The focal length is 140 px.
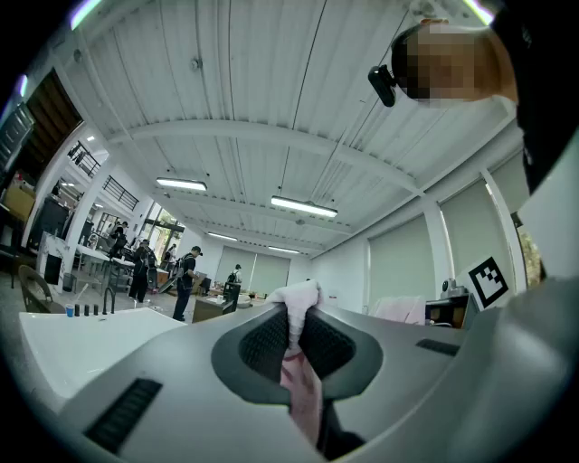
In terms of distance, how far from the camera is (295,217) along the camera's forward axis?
129.22 inches

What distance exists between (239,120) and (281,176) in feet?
3.57

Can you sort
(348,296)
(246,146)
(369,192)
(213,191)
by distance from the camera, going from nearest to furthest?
(246,146), (369,192), (213,191), (348,296)

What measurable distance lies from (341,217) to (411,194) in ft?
5.24

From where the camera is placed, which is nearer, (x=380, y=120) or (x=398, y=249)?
(x=380, y=120)

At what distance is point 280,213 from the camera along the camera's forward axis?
324.4 cm

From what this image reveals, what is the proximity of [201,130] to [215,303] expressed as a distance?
252.0cm

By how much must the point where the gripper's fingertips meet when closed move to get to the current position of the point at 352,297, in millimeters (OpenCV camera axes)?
(1485, 1566, 2977)

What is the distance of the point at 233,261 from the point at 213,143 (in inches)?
158.27

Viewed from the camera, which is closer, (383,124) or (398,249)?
(383,124)

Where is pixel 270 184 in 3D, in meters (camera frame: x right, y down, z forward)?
(-0.421, -0.924, 2.451)

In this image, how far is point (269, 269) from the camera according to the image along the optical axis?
15.924ft

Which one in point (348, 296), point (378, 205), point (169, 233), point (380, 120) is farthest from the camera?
point (169, 233)

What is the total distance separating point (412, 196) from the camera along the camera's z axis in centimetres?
178.0

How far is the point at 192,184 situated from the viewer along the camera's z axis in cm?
210.4

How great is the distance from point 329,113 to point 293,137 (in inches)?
19.38

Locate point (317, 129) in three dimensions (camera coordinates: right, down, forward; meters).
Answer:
(0.303, -1.245, 1.398)

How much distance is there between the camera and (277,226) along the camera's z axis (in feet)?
13.85

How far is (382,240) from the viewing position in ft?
9.13

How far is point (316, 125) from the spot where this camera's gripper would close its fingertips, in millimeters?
1832

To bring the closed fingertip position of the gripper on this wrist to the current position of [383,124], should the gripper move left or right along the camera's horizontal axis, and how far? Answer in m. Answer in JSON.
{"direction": "right", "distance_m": 1.008}

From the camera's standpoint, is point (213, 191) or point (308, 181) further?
point (213, 191)

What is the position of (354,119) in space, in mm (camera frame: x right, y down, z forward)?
(622, -1153, 1081)

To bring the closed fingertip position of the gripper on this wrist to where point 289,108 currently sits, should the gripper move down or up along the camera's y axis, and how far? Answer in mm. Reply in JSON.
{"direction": "up", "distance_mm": 1432}

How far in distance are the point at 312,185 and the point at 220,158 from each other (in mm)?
1651

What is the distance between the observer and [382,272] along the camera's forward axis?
2551 mm

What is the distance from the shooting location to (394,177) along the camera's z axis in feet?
5.13
